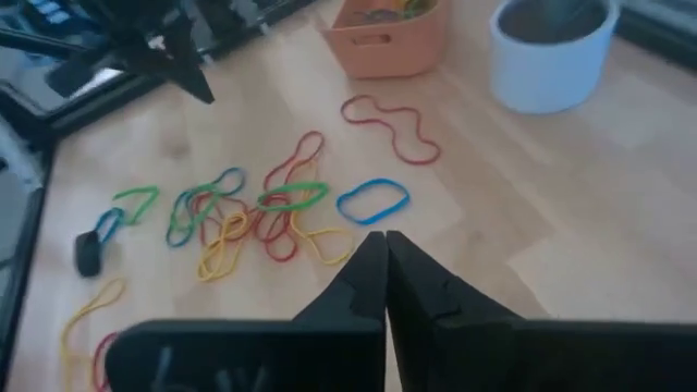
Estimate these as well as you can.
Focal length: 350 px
Which lateral direction increases the gripper's distance from the white pot located at (546, 74)?
a) left
b) right
Answer: a)
Along the horizontal axis, is the gripper to the left of the orange bin located at (386, 49)?
a) Yes
b) No
Answer: a)
Does pushing the gripper 50 centimetres ahead make its fingertips undershoot the white pot located at (546, 74)?
a) No
b) Yes
Answer: a)
If we drive the gripper forward 80 centimetres, do the fingertips stop short of the point where they'd be even with the orange bin located at (386, 49)?
a) No
b) Yes
Answer: a)
